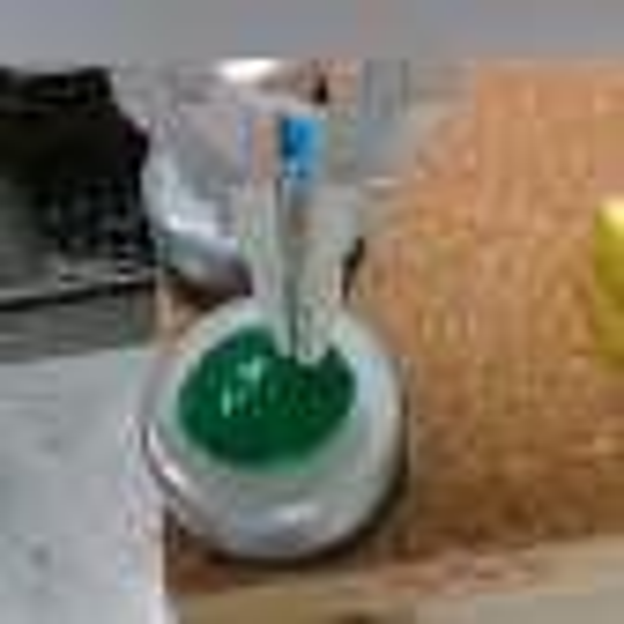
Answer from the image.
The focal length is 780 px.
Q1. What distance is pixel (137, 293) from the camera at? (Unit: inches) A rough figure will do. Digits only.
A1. 70

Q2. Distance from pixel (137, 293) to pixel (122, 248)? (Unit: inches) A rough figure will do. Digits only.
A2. 4

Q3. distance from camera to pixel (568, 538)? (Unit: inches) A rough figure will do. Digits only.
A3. 8

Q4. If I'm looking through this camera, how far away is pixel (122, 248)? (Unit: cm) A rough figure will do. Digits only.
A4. 174

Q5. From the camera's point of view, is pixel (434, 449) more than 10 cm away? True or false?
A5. True.

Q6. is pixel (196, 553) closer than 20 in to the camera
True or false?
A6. True.

